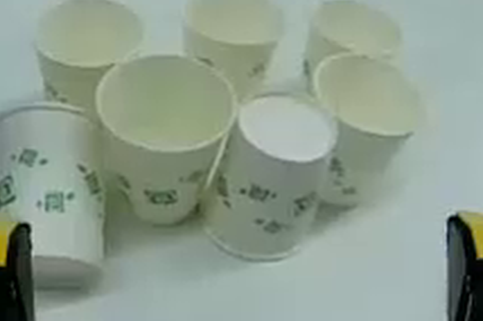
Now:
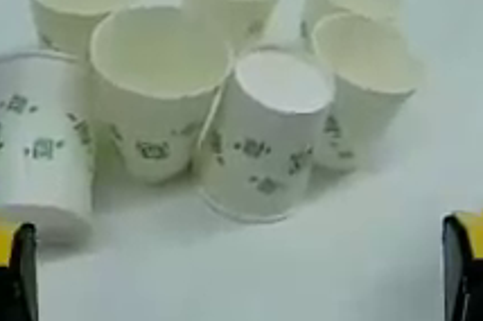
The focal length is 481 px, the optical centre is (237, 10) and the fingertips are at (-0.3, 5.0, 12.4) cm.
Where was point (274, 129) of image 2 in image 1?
[278, 176]
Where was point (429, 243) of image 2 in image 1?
[433, 262]
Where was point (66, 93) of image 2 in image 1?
[75, 145]
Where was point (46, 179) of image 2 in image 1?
[58, 231]
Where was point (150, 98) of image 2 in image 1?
[156, 151]
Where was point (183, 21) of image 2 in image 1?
[187, 69]
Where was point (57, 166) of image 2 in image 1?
[68, 217]
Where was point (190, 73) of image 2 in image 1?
[195, 125]
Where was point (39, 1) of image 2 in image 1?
[45, 53]
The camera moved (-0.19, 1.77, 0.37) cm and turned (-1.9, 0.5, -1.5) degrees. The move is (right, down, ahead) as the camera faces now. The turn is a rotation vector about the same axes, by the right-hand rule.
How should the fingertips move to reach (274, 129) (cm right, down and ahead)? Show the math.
In image 1: (278, 176)
Lens distortion: too large to triangulate
Depth by eye ≈ 22.7 cm
Right of the camera ≈ 1.8 cm
Down from the camera ≈ 5.8 cm
From the fingertips = (right, down, depth) − fingertips = (1.8, 5.8, 22.7) − (-0.3, 5.0, 12.4) = (2.1, 0.8, 10.3) cm
Would the fingertips close on that exact spot? no
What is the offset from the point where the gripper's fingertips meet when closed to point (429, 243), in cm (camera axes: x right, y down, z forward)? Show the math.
In image 1: (433, 262)
Lens distortion: too large to triangulate
Depth by eye ≈ 25.6 cm
Right of the camera ≈ 12.0 cm
Down from the camera ≈ 14.4 cm
From the fingertips = (right, down, depth) − fingertips = (12.0, 14.4, 25.6) − (-0.3, 5.0, 12.4) = (12.3, 9.4, 13.2) cm
Would the fingertips close on that exact spot? no
